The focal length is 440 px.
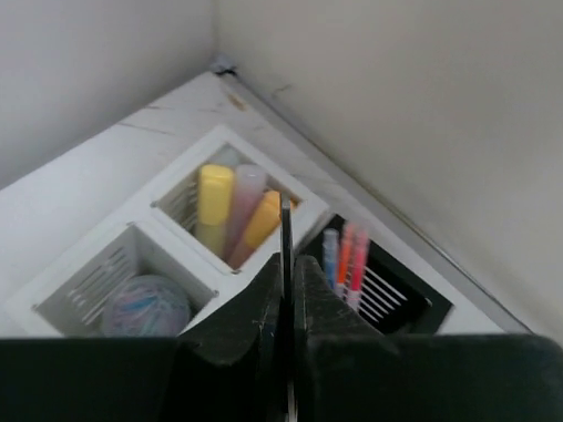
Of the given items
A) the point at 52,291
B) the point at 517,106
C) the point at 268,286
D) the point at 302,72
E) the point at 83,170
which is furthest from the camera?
the point at 302,72

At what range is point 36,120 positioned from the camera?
0.449 meters

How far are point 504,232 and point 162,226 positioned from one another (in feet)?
1.010

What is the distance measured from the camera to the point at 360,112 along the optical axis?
44.6 cm

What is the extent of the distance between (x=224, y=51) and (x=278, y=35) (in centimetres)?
12.0

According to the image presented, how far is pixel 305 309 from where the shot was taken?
9.4cm

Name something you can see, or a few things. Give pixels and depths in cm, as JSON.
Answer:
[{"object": "white box", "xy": [88, 277], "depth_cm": 28.6}, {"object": "yellow marker", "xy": [214, 202], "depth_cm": 32.1}, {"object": "black box", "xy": [419, 300], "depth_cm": 29.8}]

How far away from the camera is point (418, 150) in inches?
16.45

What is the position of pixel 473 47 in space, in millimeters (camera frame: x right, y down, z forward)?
(143, -122, 313)

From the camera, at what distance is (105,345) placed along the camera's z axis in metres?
0.035

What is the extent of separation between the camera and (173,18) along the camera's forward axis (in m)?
0.488

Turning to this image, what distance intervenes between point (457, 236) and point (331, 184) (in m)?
0.146

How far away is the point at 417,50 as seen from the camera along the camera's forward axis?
13.83 inches

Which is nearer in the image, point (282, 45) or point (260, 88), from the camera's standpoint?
point (282, 45)

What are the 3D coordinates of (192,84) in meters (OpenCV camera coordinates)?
(-0.104, -0.149, 0.519)

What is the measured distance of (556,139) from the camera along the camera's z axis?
1.005 ft

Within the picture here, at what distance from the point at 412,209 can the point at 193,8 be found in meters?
0.337

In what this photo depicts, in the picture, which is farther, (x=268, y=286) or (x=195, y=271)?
(x=195, y=271)
